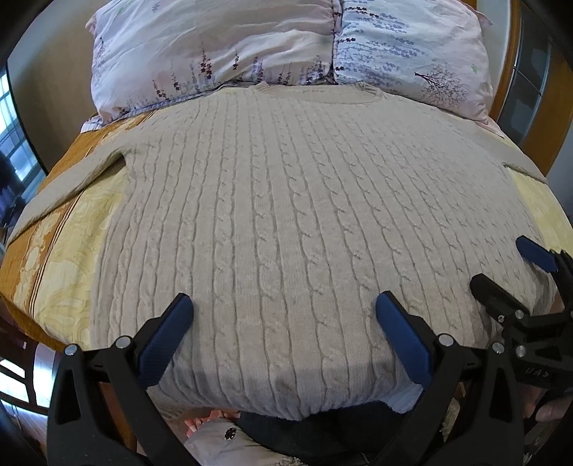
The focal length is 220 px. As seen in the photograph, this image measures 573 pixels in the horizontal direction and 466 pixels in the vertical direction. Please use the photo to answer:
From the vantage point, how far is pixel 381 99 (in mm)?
293

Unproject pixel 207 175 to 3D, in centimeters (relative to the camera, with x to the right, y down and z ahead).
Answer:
(-6.5, -4.9, 17.1)

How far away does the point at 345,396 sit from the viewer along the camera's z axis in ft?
0.284

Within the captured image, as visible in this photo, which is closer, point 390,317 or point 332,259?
point 390,317

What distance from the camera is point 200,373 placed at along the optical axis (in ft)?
0.289

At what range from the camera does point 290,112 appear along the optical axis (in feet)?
0.808

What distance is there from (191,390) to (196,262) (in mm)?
75

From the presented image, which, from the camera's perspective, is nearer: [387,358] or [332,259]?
[387,358]

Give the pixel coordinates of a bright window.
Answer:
(14, 143)

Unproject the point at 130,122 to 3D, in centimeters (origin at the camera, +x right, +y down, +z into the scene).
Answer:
(-29.7, -21.4, 30.4)

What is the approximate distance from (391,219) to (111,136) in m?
0.453

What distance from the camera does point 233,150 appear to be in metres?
0.193

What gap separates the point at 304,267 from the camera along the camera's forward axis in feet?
0.396

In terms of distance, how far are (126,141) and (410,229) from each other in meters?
0.311

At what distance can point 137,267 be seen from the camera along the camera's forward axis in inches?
4.69

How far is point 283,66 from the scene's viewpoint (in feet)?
0.981

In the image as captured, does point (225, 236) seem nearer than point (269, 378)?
No

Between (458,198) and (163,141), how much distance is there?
12.10 inches
